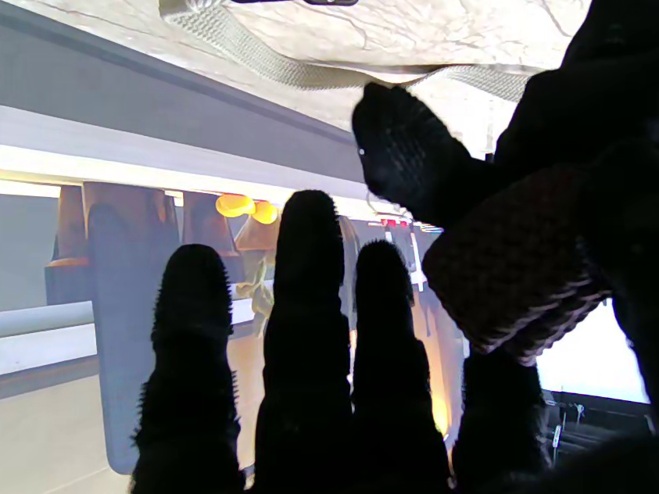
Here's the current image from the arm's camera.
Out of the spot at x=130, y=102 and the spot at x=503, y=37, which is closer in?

Closer: the spot at x=503, y=37

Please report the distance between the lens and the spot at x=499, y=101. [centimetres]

It's about 48.3 cm away.

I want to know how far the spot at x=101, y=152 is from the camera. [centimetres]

About 40.4 cm from the camera.

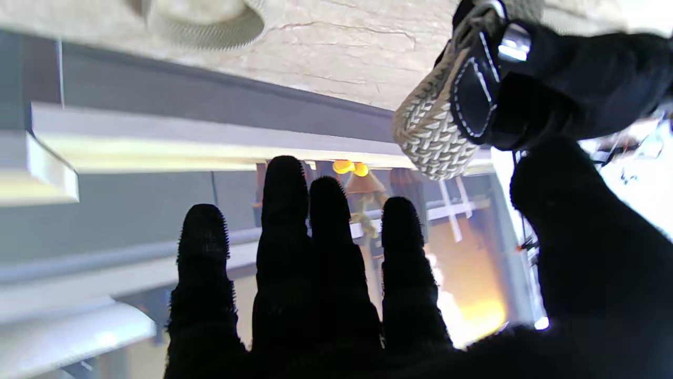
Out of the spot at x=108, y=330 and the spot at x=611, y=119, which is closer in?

Closer: the spot at x=611, y=119

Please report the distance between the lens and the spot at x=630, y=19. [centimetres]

It's about 38.0 cm away.

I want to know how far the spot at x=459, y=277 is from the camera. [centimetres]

About 76.0 cm from the camera.

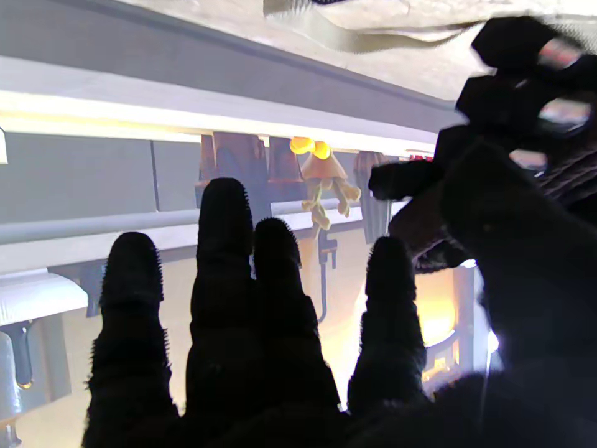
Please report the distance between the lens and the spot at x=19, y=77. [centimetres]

It's about 31.2 cm away.

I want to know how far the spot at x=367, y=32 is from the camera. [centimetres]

About 44.1 cm from the camera.

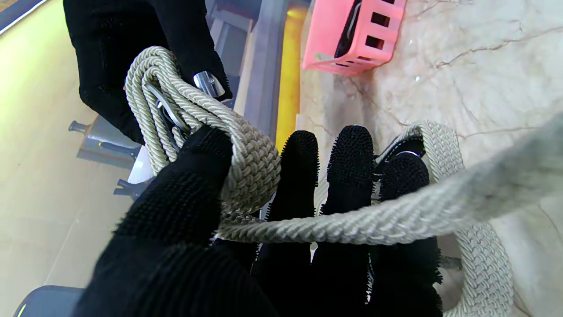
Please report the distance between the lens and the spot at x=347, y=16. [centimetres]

It's about 35.4 cm away.

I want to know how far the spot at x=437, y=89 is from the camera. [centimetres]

About 20.8 cm from the camera.

